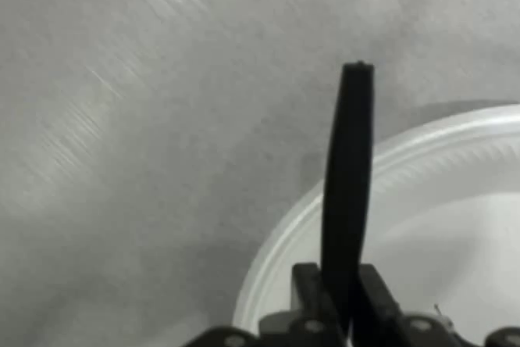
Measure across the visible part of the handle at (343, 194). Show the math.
Physical size ≈ 1.1 cm
Edge pixels: (323, 193), (369, 197)
Size in the image = √((369 − 323)² + (197 − 193)²) = 46 px
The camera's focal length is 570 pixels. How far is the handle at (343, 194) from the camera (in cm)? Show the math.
Depth = focal length × physical size / size in the image = 570 × 1.1 / 46 = 13.6 cm
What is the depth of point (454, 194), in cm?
22.3
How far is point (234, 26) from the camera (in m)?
0.23
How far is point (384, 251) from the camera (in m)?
0.24
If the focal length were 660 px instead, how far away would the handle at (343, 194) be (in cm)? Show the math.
Depth = focal length × physical size / size in the image = 660 × 1.1 / 46 = 15.8 cm
